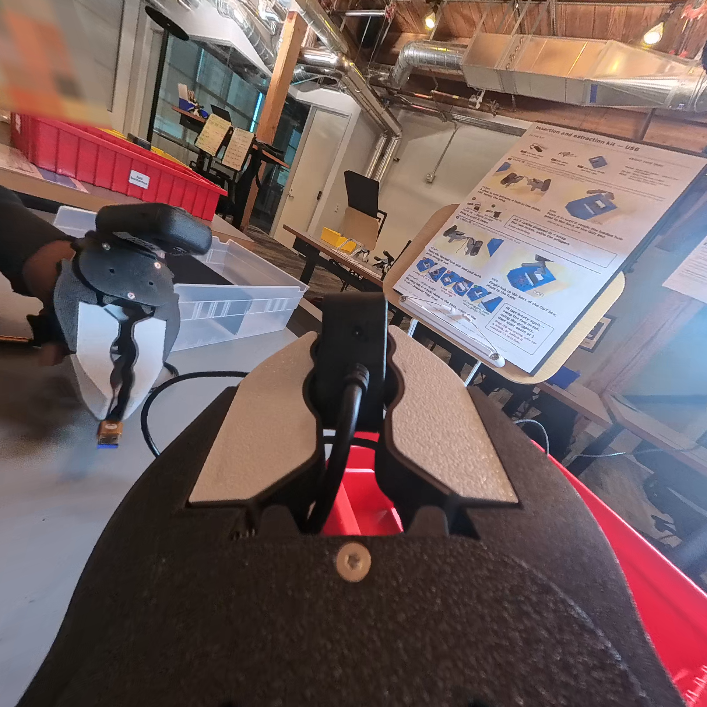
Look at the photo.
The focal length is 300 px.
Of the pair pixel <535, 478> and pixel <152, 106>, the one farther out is pixel <152, 106>.
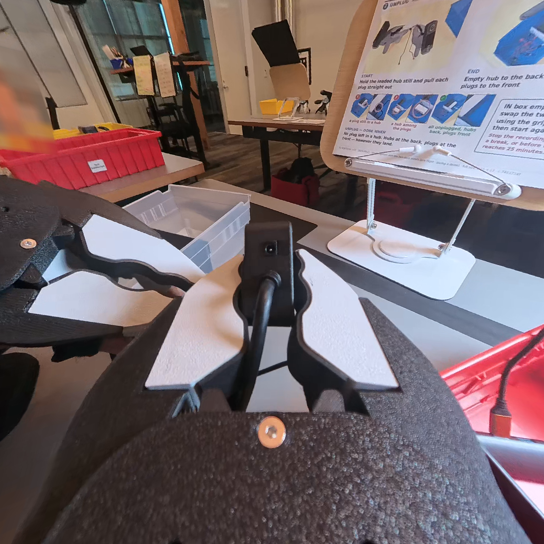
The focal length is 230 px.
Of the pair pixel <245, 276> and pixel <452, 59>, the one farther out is pixel <452, 59>.
